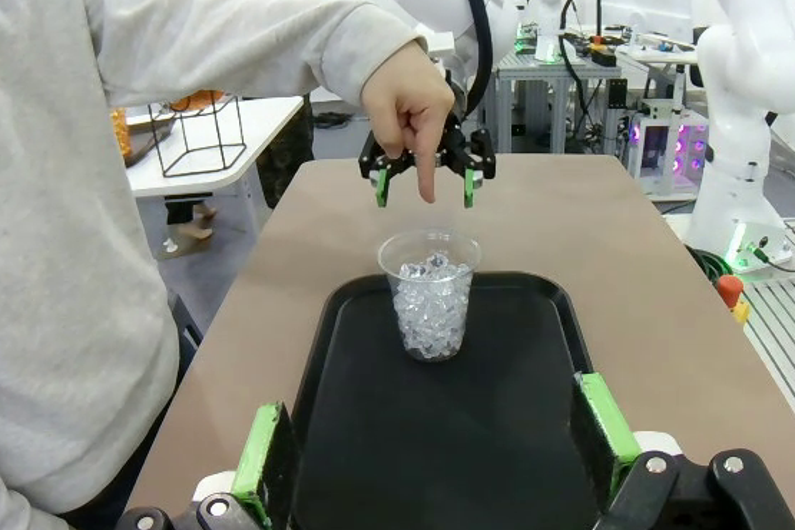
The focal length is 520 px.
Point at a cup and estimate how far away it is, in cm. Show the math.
Pixel: (427, 264)
Edge pixels: (429, 229), (429, 361)
Apparent span = 361 - 229 = 132 px
Actual span ≈ 12.5 cm
Depth = focal length * actual span / apparent span = 520 * 12.5 / 132 = 49.2 cm
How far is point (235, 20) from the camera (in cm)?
42.7
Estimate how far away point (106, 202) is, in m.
0.42
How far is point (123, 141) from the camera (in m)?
1.04
